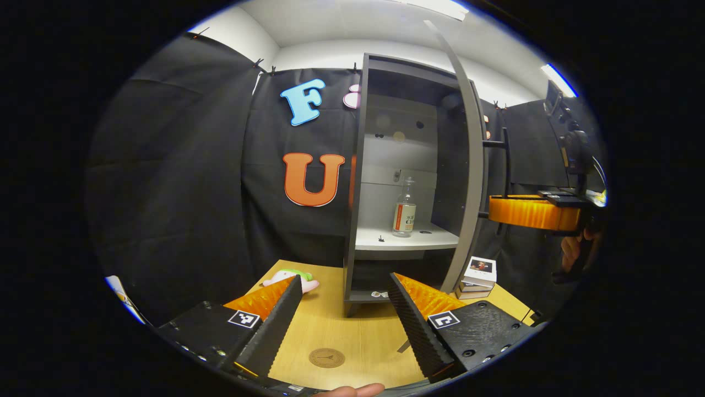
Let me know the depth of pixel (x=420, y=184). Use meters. 0.682 meters, roughly.
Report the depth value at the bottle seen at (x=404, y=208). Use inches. The bottle seen at (x=404, y=208) sits about 19.2 inches away.
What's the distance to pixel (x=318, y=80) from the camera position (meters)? Roughly 0.785 meters.
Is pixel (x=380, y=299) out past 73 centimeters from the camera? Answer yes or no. No.
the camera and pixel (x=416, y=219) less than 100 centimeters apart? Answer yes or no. Yes.
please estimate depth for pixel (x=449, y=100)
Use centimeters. The depth is 49.5 centimeters.
